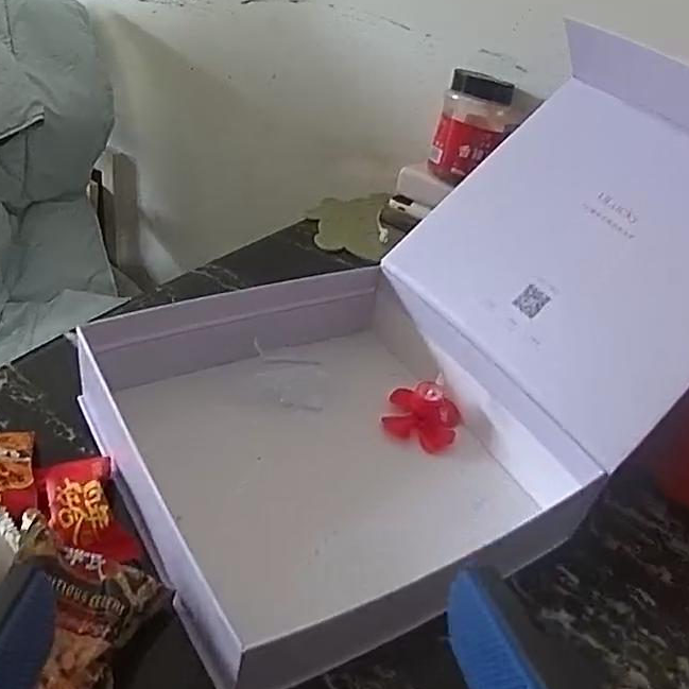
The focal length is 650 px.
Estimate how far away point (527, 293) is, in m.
0.380
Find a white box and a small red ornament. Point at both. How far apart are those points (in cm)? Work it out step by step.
White box: pixel (649, 203), depth ≈ 34.9 cm
Small red ornament: pixel (425, 414), depth ≈ 40.1 cm
Difference across the image ≈ 19.9 cm
Depth difference = 40.1 - 34.9 = 5.2 cm
Total distance = sqrt(difference across the image^2 + depth difference^2) = sqrt(19.9^2 + 5.2^2) = 20.6 cm
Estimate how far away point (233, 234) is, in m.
0.892
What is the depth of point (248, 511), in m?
0.351
